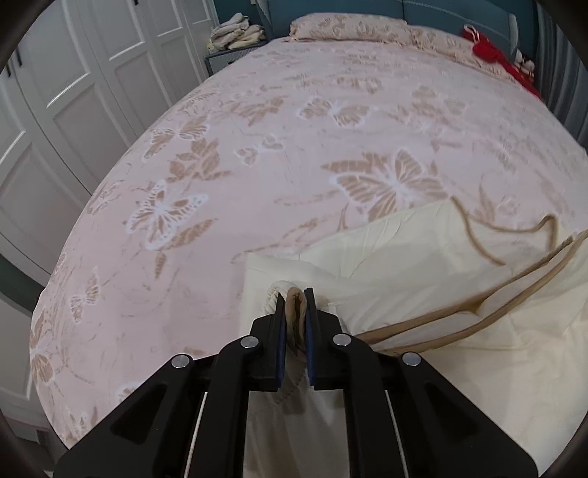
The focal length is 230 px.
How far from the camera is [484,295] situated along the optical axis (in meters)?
0.123

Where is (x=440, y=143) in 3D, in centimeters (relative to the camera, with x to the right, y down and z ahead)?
(21.6, -13.9, 26.0)

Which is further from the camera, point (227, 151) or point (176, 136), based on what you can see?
point (176, 136)

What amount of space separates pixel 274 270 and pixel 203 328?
7.7cm

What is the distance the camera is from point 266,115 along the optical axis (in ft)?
1.120

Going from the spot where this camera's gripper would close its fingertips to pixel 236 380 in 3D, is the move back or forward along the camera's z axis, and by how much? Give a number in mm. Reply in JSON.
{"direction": "back", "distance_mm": 74}

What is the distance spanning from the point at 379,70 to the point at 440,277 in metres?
0.595

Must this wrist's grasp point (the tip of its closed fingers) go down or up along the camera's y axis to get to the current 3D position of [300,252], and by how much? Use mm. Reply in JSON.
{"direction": "up", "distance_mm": 23}

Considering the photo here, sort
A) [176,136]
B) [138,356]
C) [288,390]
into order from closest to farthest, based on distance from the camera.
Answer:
[288,390] → [138,356] → [176,136]

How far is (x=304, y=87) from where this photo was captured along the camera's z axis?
0.405m

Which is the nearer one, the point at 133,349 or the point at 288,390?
the point at 288,390

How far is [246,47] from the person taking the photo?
110.1 centimetres

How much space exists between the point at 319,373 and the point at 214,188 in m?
0.240

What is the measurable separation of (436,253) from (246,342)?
0.164 meters

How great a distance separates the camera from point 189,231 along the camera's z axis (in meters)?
0.220

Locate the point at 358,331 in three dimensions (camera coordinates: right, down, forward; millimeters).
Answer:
(45, 64, 144)

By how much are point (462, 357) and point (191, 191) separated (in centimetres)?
32.0

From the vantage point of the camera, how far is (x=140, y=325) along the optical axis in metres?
0.164

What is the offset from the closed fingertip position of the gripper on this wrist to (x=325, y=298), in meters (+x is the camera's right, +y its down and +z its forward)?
(0.022, 0.007, 0.025)

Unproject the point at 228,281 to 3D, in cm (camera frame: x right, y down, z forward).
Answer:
(-5.6, 3.6, 18.6)

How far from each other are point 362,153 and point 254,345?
0.840 feet

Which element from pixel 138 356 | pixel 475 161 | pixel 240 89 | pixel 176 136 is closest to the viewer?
pixel 138 356

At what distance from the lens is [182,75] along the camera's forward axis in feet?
3.480

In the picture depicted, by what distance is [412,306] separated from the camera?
0.475 feet

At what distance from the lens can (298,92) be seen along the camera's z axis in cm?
39.2

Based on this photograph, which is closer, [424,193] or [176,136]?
[424,193]

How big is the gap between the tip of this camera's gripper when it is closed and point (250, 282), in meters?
0.056
